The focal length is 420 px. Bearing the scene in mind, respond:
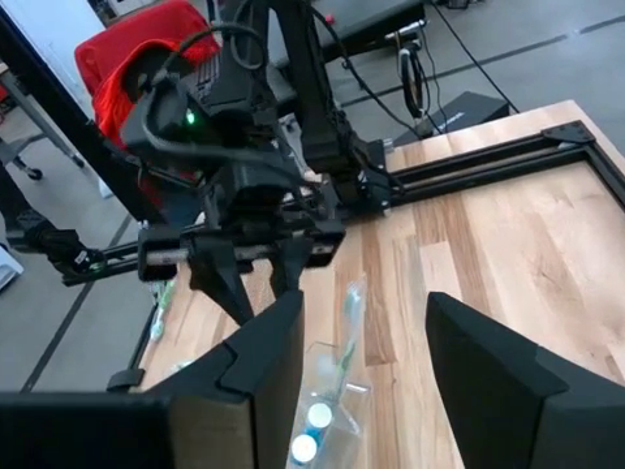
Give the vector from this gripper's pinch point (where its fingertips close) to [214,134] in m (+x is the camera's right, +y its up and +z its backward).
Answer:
(-0.103, 0.109, -0.278)

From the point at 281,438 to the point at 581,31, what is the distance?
3.342m

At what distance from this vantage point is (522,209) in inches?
23.80

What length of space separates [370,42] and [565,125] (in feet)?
1.827

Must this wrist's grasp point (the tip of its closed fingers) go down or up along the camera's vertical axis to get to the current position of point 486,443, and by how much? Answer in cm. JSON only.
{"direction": "down", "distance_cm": 1.8}

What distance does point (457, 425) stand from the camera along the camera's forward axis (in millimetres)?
85

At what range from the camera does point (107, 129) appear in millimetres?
1502

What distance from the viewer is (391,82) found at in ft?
9.554

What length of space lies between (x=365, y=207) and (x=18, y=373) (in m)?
2.177

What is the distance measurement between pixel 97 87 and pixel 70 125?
105.7 centimetres

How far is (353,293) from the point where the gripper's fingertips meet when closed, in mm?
502

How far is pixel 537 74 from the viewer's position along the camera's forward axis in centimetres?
242.2

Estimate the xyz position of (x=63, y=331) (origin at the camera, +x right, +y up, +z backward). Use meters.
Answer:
(-1.286, -0.501, -2.205)

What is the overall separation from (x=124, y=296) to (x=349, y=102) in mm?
1869

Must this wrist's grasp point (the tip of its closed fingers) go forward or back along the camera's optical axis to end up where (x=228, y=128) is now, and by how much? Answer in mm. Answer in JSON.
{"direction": "forward", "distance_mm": 297}

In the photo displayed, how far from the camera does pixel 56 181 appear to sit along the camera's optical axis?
3.789 m

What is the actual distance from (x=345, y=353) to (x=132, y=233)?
244.8cm

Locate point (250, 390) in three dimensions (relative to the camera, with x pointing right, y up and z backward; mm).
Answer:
(-9, -22, -61)

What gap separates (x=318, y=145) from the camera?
0.639m

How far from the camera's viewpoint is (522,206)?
1.997 feet

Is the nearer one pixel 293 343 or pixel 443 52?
pixel 293 343

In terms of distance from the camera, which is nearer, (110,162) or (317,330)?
(317,330)

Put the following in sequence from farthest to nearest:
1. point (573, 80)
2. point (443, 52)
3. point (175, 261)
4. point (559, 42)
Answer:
point (443, 52) > point (559, 42) > point (573, 80) > point (175, 261)

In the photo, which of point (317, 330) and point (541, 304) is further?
point (317, 330)

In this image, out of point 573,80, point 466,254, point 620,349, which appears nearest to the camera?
point 620,349

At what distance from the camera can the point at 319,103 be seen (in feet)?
1.986

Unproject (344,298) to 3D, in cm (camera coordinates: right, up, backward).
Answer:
(4.6, -9.3, -60.8)
